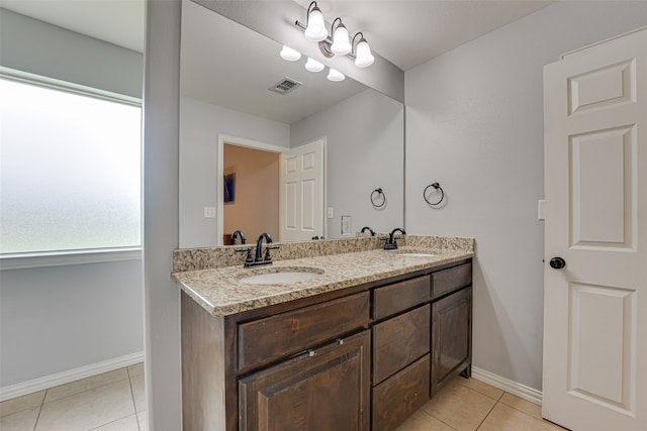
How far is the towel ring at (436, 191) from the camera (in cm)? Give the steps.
Opposite edges: (434, 182), (434, 207)
Physical size: about 19.4 cm
Size in pixels = 207 - 182 = 25 px
Focal length: about 270 px
Depth = focal length * physical size / size in pixels = 270 * 19.4 / 25 = 209.5 cm
